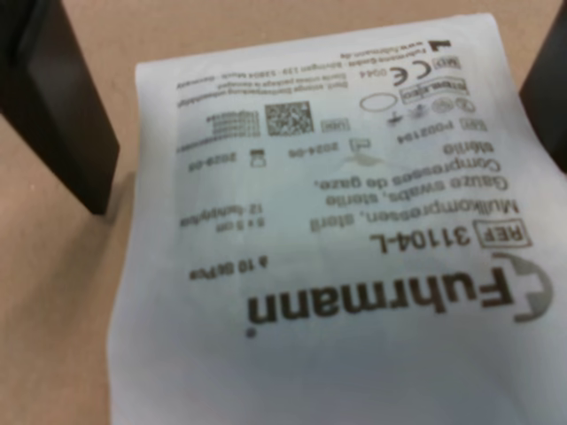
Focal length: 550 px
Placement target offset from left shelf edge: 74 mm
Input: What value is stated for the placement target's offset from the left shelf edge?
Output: The stated offset is 74 mm.
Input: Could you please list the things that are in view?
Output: A white printed packet, a brown surface and two black gripper fingers.
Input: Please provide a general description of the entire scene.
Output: A white packet with printed grey and black text lies on a plain brown surface, and its lettering appears upside down from this viewpoint. Dark gripper fingers are visible at the left and right edges of the photo. The image is slightly blurry.
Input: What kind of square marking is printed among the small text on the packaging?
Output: A dark, square matrix code is printed among the small text.
Input: Range to the small square white cotton packet at (329,239)? Answer in a sentence.
Output: The camera is 7.7 cm from the small square white cotton packet at (329,239).
